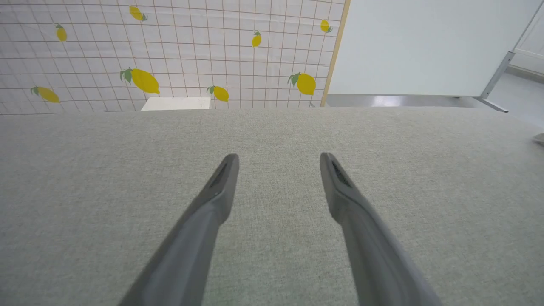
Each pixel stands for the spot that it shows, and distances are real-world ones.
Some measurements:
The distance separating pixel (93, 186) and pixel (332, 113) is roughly 305 millimetres.
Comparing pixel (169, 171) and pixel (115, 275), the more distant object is pixel (169, 171).
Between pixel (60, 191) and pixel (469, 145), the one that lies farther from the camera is pixel (469, 145).
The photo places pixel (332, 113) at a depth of 327 millimetres.
